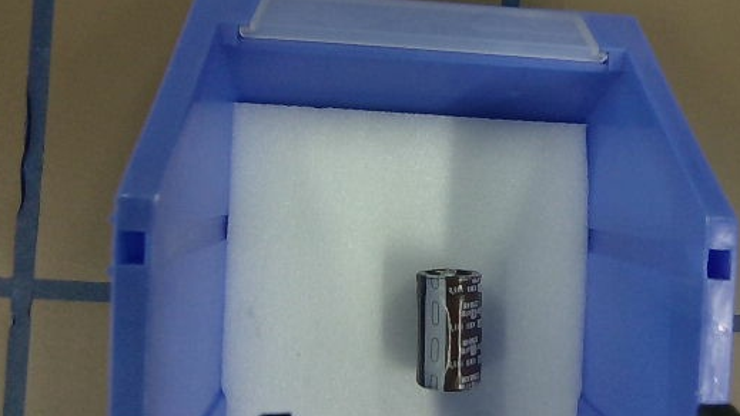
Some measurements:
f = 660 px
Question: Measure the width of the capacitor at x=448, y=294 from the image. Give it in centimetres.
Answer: Approximately 2.9 cm

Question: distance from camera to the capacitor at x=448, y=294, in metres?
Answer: Approximately 0.300 m

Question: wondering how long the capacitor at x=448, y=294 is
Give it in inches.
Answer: Approximately 2.2 in

